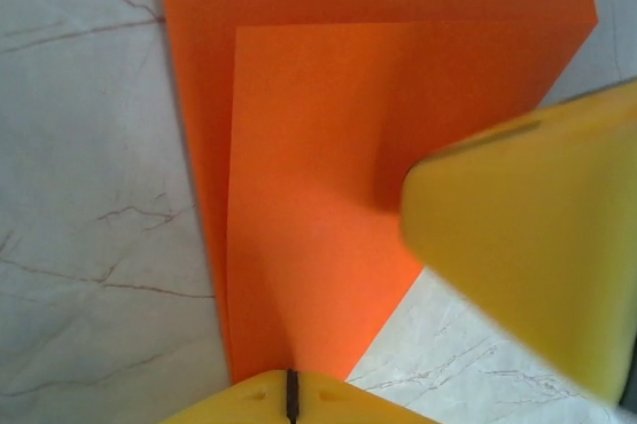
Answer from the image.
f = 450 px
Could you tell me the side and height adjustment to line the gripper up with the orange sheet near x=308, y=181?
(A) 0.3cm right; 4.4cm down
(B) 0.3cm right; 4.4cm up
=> (B)
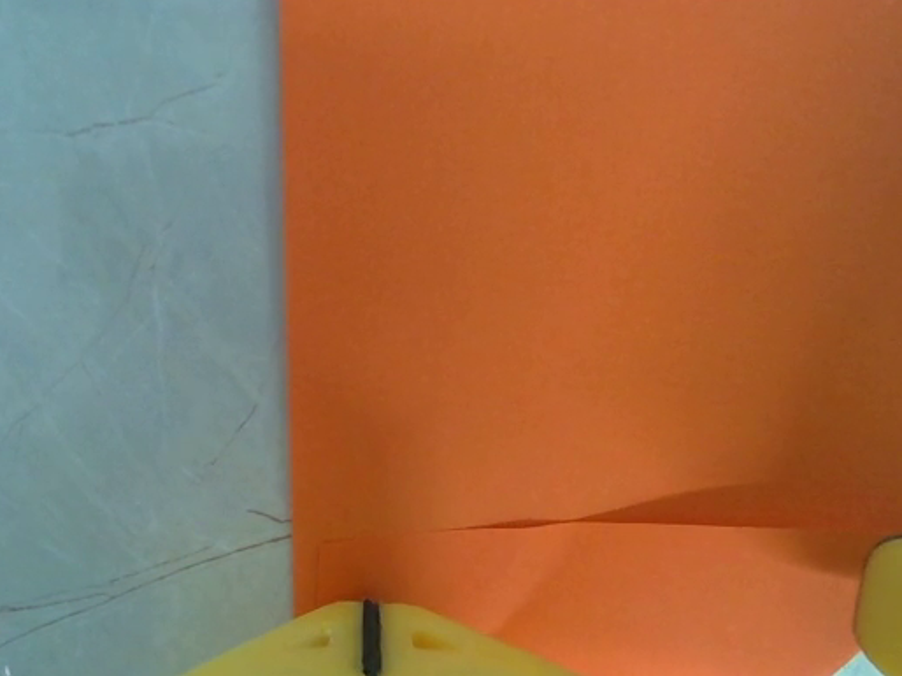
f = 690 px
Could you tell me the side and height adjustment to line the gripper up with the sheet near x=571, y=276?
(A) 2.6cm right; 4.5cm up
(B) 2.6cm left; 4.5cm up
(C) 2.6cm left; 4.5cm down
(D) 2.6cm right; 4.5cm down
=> (A)
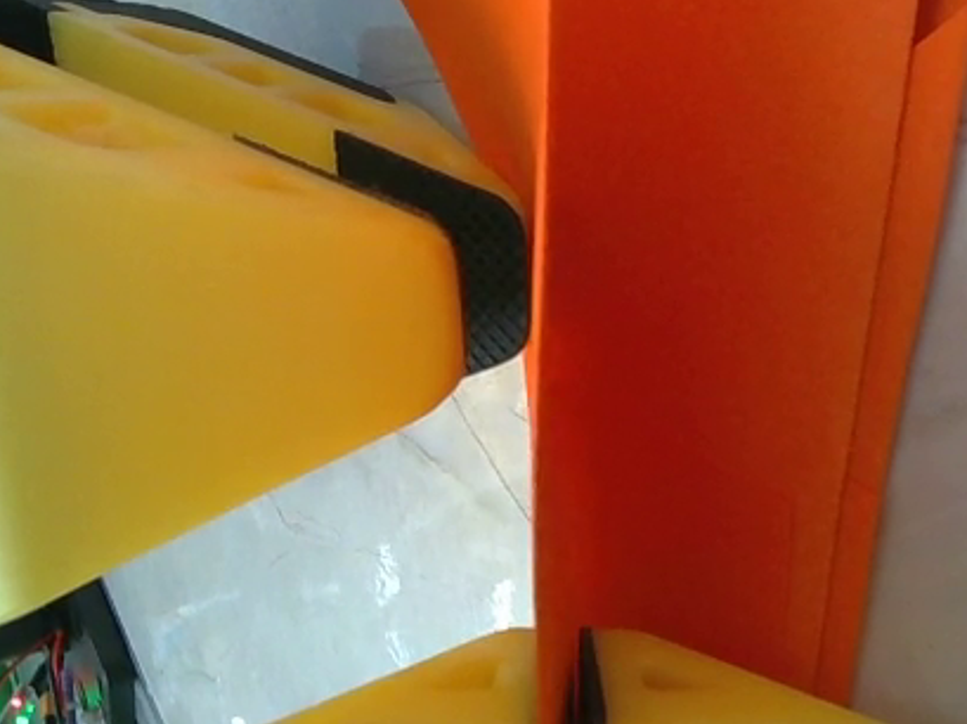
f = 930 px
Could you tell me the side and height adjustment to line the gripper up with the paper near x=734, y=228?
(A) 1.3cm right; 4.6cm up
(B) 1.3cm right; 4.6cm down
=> (A)
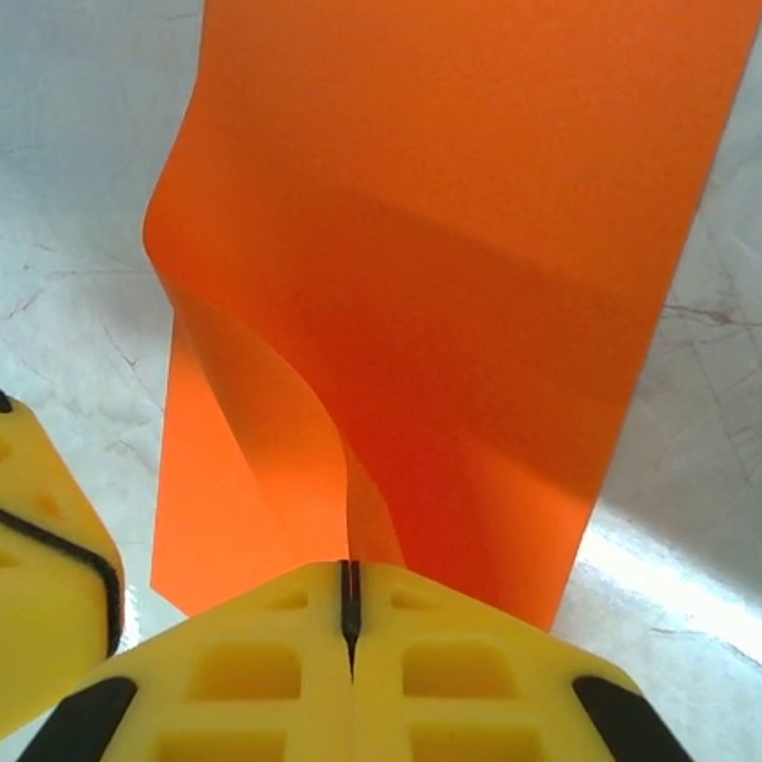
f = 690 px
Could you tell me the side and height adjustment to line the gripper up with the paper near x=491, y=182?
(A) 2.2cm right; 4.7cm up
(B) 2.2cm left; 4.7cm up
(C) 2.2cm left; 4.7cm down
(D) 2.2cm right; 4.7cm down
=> (A)
